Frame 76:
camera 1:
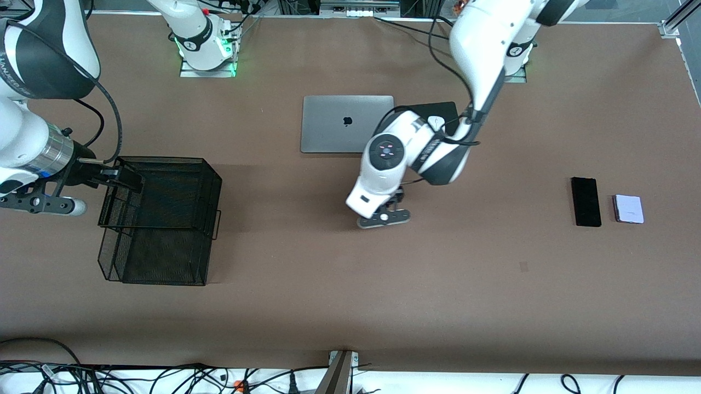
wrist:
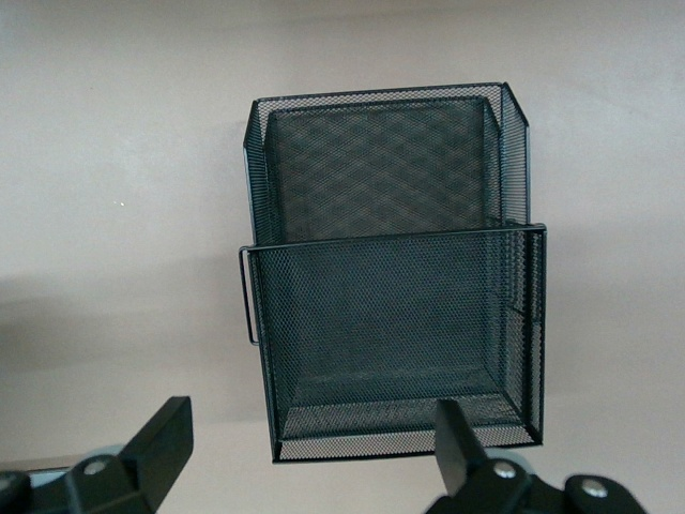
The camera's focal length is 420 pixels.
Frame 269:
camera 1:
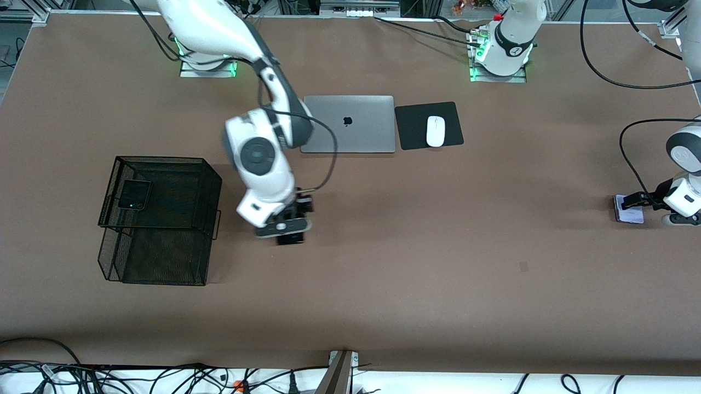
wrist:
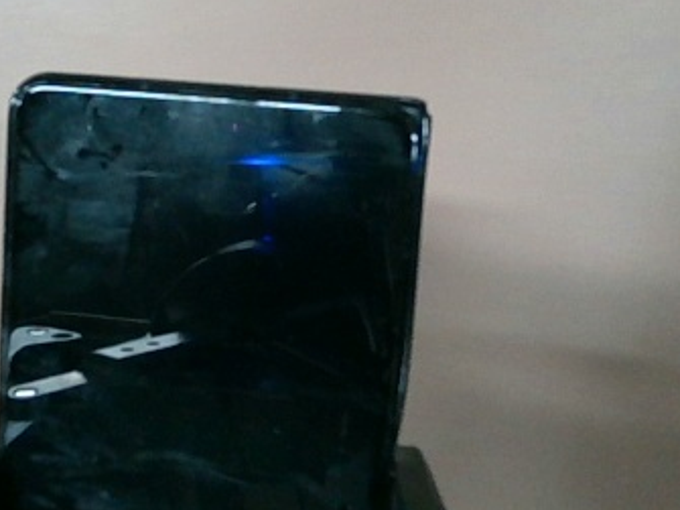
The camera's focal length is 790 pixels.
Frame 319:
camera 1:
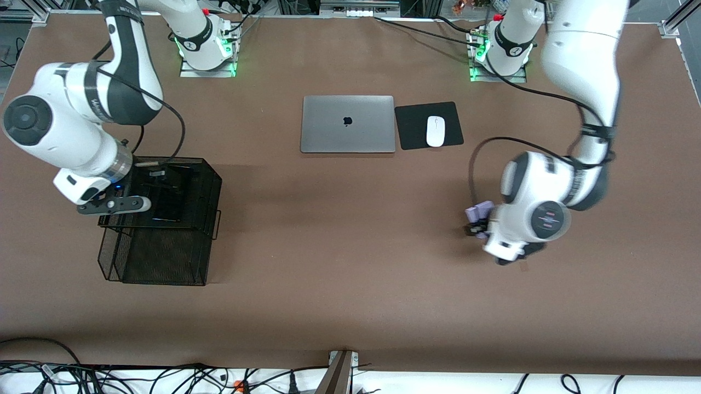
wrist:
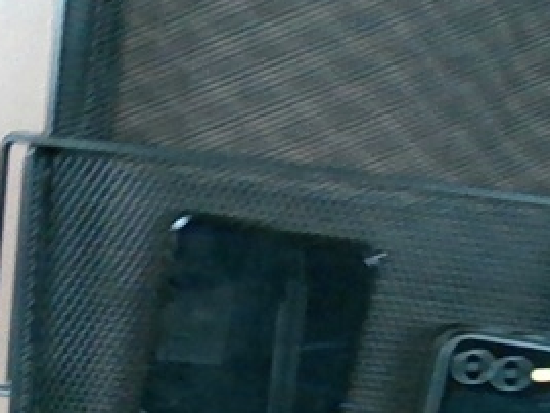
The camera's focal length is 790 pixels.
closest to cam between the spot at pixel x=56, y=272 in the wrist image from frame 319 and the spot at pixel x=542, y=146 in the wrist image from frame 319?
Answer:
The spot at pixel x=56, y=272 in the wrist image from frame 319.
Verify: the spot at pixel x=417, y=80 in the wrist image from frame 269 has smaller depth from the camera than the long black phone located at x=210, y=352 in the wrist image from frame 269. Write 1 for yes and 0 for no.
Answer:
0
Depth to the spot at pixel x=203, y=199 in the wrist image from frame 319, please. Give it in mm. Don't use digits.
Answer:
Two hundred sixty millimetres.
